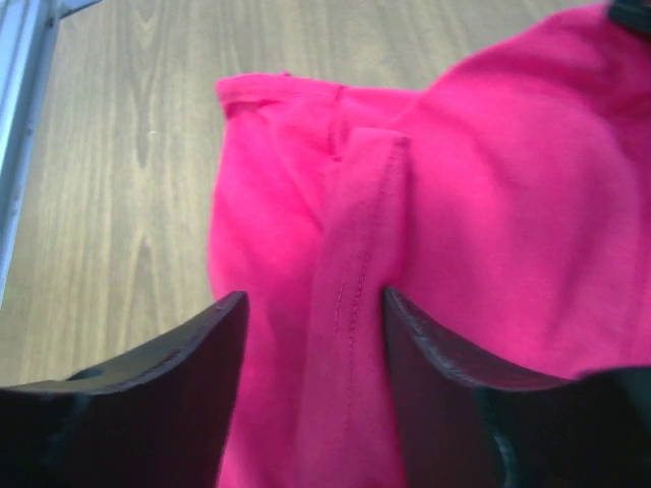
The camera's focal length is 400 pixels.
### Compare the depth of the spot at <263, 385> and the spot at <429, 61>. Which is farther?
spot at <429, 61>

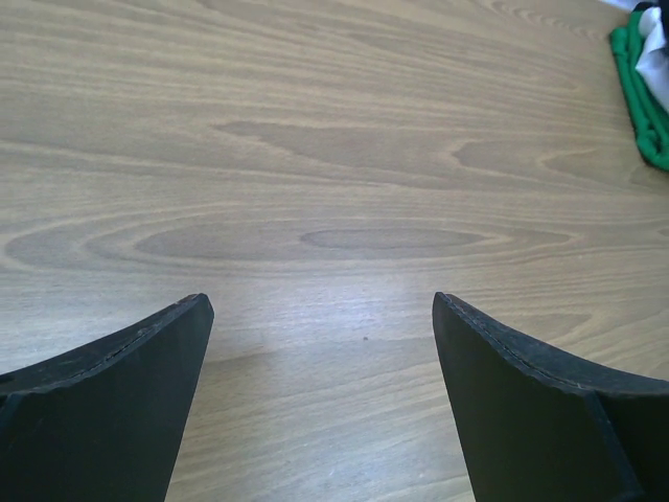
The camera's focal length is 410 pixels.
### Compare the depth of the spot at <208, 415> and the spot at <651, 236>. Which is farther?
spot at <651, 236>

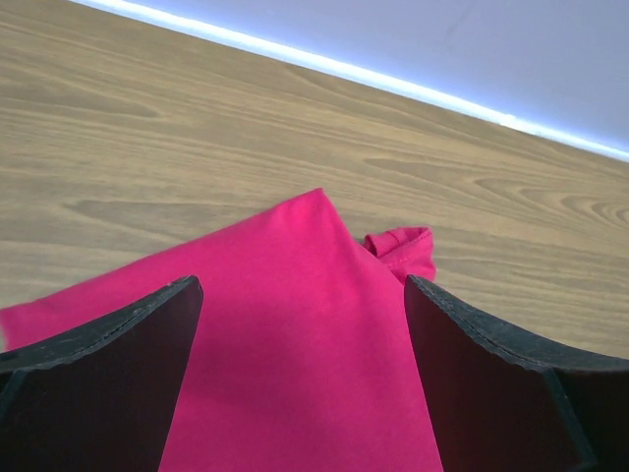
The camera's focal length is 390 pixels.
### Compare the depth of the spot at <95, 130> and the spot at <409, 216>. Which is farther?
spot at <409, 216>

